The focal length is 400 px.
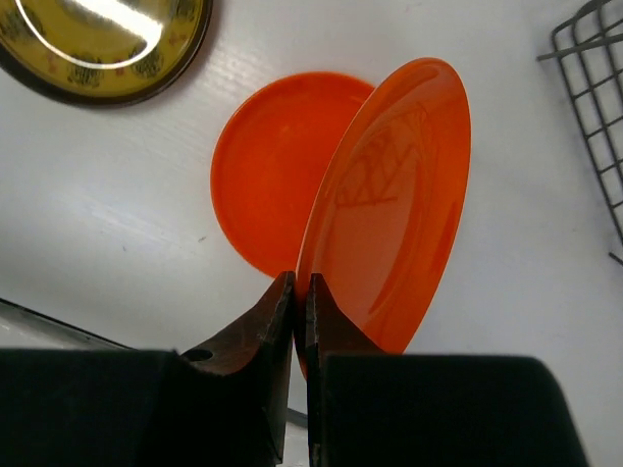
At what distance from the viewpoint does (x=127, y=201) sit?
28.9 centimetres

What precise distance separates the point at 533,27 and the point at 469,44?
0.156 feet

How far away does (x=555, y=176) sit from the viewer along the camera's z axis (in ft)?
1.012

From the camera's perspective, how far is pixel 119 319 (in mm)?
314

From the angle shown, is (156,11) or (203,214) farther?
(203,214)

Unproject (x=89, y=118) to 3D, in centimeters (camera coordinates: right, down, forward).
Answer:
(-15.2, -7.8, 27.2)

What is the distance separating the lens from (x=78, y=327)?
0.314 meters

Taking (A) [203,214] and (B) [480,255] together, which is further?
(B) [480,255]

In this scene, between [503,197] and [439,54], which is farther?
[503,197]

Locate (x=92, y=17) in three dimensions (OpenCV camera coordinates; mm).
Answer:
(-139, -137, 253)

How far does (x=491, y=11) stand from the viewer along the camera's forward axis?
10.72 inches

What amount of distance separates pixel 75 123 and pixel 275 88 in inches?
5.49

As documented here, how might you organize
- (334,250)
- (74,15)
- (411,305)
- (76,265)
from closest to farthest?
(334,250) < (411,305) < (74,15) < (76,265)

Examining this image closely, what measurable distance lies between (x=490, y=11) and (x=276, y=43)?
0.150 metres

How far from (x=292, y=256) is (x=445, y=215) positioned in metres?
0.129

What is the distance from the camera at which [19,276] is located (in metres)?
0.299

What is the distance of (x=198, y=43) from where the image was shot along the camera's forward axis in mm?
255

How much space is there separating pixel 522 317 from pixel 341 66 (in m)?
0.257

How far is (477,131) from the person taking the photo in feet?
0.965

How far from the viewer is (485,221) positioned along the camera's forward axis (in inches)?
12.38

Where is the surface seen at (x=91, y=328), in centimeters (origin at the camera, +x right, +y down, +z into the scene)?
(-17.3, 7.5, 31.5)

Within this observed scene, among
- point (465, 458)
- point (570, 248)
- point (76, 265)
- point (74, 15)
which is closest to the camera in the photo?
point (465, 458)

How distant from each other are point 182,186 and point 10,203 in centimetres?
12.1
